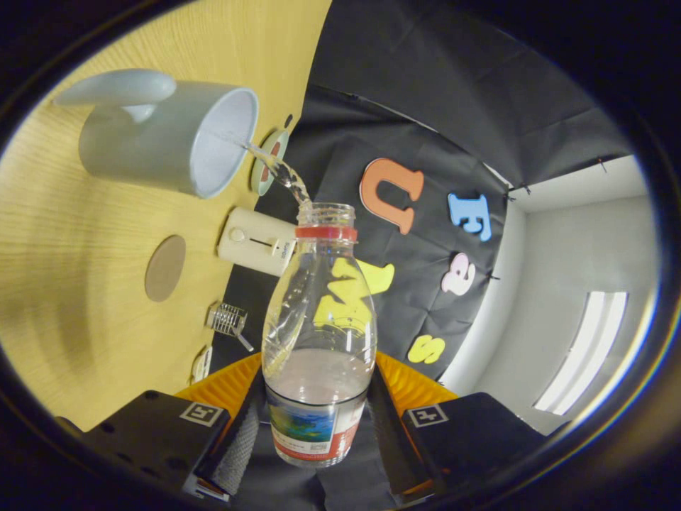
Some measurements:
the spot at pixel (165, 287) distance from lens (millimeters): 266
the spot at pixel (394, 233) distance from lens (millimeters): 965
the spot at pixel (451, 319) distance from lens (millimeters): 1182
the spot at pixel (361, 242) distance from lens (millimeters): 914
